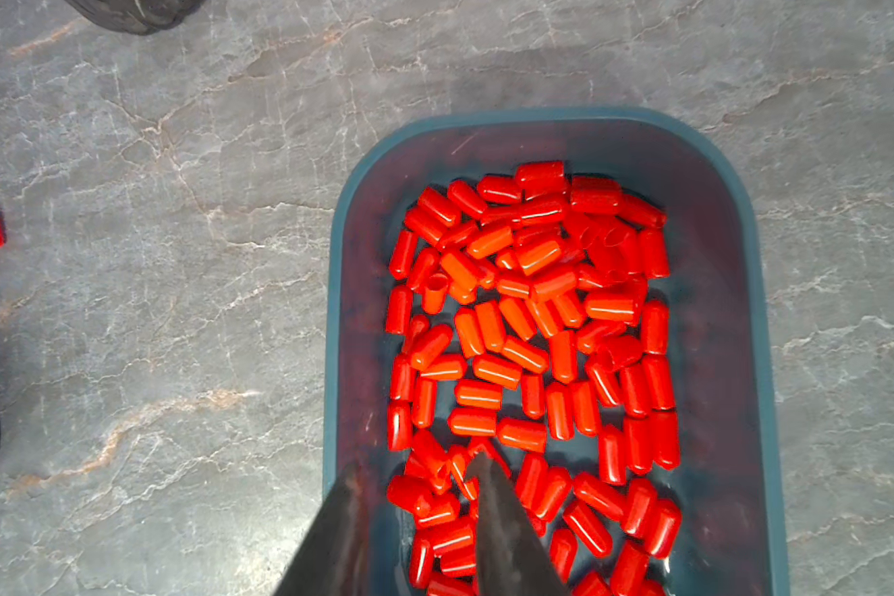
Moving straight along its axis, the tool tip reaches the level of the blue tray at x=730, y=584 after 4.1 centimetres.
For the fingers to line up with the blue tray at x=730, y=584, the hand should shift 12.3 centimetres right.
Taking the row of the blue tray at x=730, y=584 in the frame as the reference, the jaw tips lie above it.
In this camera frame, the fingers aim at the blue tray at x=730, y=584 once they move down.
